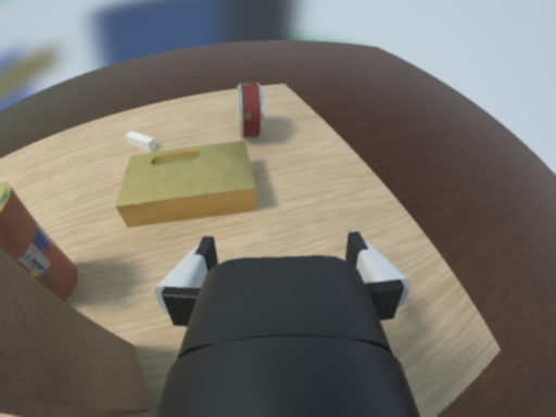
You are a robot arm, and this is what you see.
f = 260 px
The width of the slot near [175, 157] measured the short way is 0.8 in.
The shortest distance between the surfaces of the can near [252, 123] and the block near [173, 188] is 1.4 in.
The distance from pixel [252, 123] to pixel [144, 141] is 6.7 in.
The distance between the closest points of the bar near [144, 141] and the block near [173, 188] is 2.2 in.
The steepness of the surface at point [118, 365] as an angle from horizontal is 90 deg.
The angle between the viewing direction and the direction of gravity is 41 deg.
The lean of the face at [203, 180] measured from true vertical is 90 deg.
